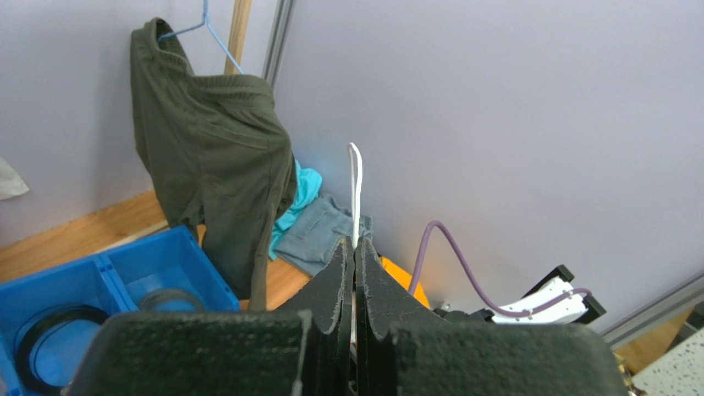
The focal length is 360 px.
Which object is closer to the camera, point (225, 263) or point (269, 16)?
point (225, 263)

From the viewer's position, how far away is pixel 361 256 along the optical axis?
116mm

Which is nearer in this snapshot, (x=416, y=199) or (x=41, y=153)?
(x=41, y=153)

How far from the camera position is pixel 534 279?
0.806 metres

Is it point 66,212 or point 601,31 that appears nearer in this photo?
point 601,31

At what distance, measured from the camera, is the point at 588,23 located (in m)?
0.584

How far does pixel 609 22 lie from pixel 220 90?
2.038 ft

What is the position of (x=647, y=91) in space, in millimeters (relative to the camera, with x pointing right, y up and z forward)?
(475, 181, 577)

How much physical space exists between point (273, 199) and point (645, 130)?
629mm

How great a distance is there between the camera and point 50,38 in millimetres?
539

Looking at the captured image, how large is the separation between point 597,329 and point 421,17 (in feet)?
2.494

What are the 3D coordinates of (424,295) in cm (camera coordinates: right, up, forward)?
(18.9, -26.2, 99.4)

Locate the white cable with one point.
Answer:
(355, 185)

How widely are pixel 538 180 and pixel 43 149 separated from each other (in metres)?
0.928

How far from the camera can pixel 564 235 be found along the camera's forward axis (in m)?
0.735

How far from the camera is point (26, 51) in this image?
0.525 m

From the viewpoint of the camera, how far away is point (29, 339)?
56.9cm

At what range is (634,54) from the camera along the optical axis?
568 millimetres
